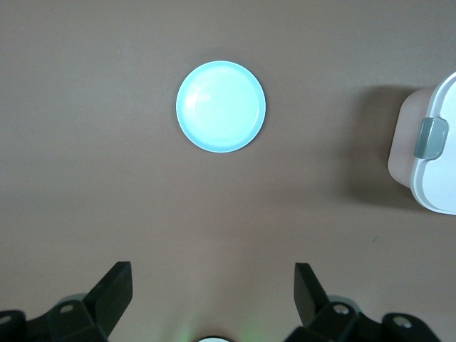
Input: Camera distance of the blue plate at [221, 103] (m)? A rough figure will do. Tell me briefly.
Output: 0.58 meters or so.
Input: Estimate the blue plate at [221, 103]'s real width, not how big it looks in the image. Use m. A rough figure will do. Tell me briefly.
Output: roughly 0.19 meters
